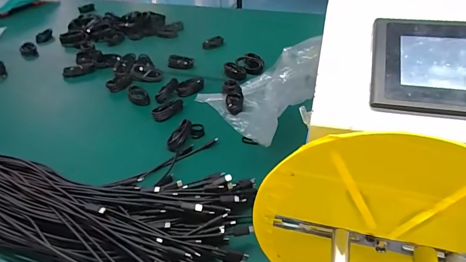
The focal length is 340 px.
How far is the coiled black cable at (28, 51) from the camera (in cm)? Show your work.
Edges: (19, 50), (37, 50)
True size: about 5.5 cm
Size in the image = 37 - 19 = 18 px
Depth = focal length * true size / size in the image = 340 * 5.5 / 18 = 103.9 cm
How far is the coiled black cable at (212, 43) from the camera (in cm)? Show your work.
Edges: (202, 46), (223, 39)
True size: about 7.0 cm
Size in the image = sqrt((223 - 202)^2 + (46 - 39)^2) = 22 px
Depth = focal length * true size / size in the image = 340 * 7.0 / 22 = 108.2 cm
